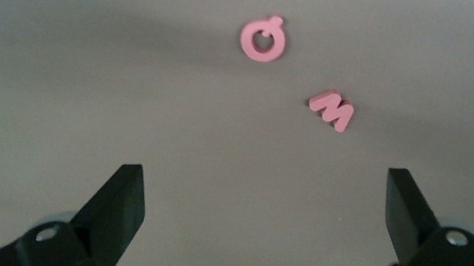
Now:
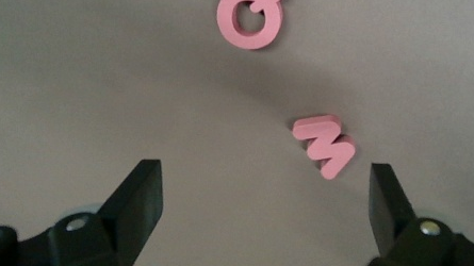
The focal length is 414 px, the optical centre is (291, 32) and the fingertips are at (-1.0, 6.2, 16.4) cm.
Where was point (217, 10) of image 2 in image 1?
[240, 40]
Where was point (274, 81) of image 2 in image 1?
[288, 77]
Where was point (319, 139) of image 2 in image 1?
[328, 107]
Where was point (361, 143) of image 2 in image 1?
[357, 102]
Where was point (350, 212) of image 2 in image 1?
[359, 152]
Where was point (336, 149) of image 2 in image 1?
[341, 111]
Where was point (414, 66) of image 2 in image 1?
[379, 45]
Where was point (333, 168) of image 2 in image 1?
[342, 124]
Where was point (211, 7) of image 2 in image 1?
[235, 39]
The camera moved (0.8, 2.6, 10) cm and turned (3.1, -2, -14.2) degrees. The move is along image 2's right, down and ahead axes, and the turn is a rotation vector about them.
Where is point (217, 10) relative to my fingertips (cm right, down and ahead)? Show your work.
In image 1: (240, 40)
Lens distortion: small
Corrected for the turn = (240, 40) rotated by (-3.1, 2, 14.2) degrees = (251, 51)
Disparity in y = 51 - 10 = 41 px
Pixels from centre = 51 - 32 = 19 px
Depth = (focal length * move down - pixels from centre * move ahead) / disparity = (414 * 2.6 - 19 * 10) / 41 = (1076.4 - 190) / 41 = 886.4 / 41 = 21.6 cm
Right of the camera = (x - centre x) * depth / focal length = (217 - 291) * 21.6 / 414 = -3.9 cm
Down from the camera = (y - centre y) * depth / focal length = (10 - 32) * 21.6 / 414 = -1.1 cm
From the fingertips = (right, down, depth) - fingertips = (-3.9, -1.1, 21.6) - (-1.0, 6.2, 16.4) = (-2.9, -7.3, 5.2) cm
Between the fingers? no
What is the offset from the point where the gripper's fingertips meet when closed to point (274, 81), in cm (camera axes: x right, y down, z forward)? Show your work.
In image 1: (288, 77)
Lens distortion: small
Corrected for the turn = (288, 77) rotated by (-3.1, 2, 14.2) degrees = (289, 99)
Disparity in y = 99 - 81 = 18 px
Pixels from centre = 99 - 32 = 67 px
Depth = (focal length * move down - pixels from centre * move ahead) / disparity = (414 * 2.6 - 67 * 10) / 18 = (1076.4 - 670) / 18 = 406.4 / 18 = 22.6 cm
Right of the camera = (x - centre x) * depth / focal length = (274 - 291) * 22.6 / 414 = -0.9 cm
Down from the camera = (y - centre y) * depth / focal length = (81 - 32) * 22.6 / 414 = 2.7 cm
From the fingertips = (right, down, depth) - fingertips = (-0.9, 2.7, 22.6) - (-1.0, 6.2, 16.4) = (0.1, -3.5, 6.2) cm
Between the fingers? no
